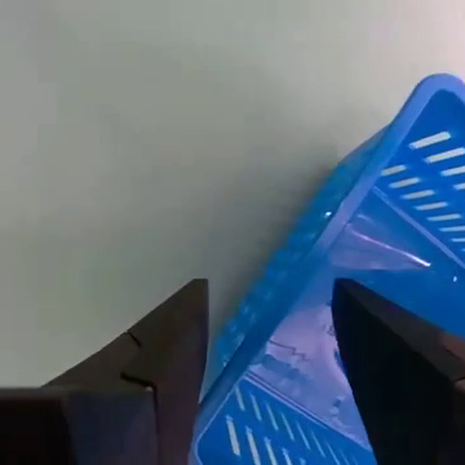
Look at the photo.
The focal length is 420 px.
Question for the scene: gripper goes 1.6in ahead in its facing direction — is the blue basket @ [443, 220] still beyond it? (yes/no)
yes

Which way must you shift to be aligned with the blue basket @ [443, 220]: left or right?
right

